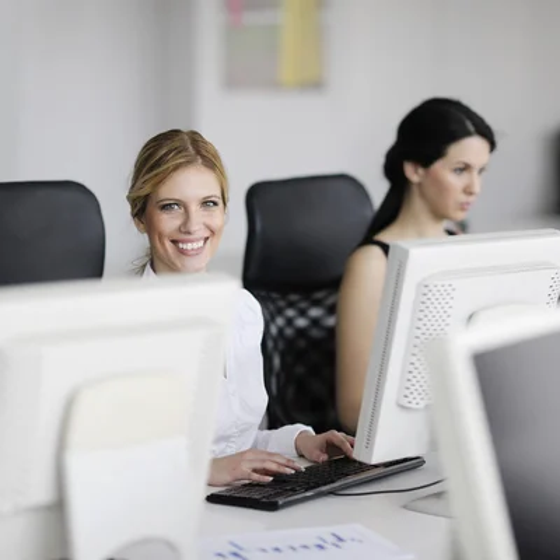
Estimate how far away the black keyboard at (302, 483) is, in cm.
221.1
